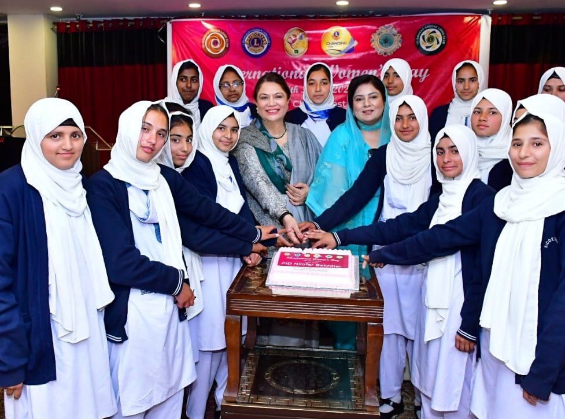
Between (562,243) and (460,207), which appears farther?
(460,207)

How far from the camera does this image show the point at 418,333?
2.41 meters

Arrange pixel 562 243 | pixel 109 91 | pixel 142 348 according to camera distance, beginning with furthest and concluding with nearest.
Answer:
1. pixel 109 91
2. pixel 142 348
3. pixel 562 243

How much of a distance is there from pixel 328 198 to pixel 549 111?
1176 mm

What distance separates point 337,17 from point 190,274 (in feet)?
13.4

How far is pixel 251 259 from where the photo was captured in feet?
7.92

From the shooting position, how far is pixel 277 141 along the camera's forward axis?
2918 millimetres

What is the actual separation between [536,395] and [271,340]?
4.15 feet

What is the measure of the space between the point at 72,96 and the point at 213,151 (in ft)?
15.6

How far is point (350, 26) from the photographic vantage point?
17.9ft

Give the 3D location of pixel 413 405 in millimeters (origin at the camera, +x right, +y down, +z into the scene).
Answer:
(710, 1067, 2852)

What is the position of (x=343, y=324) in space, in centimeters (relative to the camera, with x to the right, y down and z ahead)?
(31, 59, 271)

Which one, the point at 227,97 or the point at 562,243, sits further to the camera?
the point at 227,97

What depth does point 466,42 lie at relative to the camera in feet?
17.1

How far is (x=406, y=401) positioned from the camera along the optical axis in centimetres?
291

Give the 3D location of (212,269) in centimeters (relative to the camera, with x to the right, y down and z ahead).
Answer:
(-33, 28, 249)

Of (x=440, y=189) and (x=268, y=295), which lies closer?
(x=268, y=295)

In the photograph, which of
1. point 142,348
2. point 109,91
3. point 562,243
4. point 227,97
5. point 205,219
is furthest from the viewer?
point 109,91

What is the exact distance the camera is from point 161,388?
80.7 inches

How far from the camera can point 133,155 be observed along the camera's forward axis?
6.46 ft

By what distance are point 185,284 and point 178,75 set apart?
182cm

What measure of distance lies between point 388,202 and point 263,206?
25.5 inches

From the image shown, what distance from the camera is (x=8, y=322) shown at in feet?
5.37
